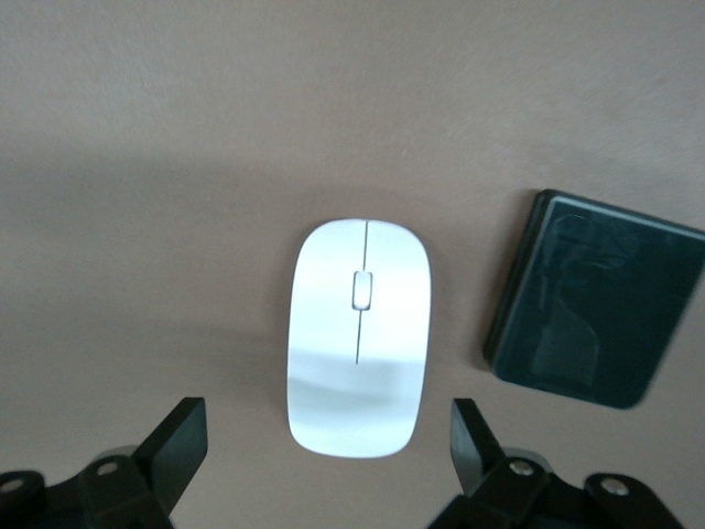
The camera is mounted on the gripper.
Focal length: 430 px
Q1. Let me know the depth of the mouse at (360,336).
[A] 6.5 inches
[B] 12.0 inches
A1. A

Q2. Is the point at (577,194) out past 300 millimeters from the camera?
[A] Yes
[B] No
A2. B

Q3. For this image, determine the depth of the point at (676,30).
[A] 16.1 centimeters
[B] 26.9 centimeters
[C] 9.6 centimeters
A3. A

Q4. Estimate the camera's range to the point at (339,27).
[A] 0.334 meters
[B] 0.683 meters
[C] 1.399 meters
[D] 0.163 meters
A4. D

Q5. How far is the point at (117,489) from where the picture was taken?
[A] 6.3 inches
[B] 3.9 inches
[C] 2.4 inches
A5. B

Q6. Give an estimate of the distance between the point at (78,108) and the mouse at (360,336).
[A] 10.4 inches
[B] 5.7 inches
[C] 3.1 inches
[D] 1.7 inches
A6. B

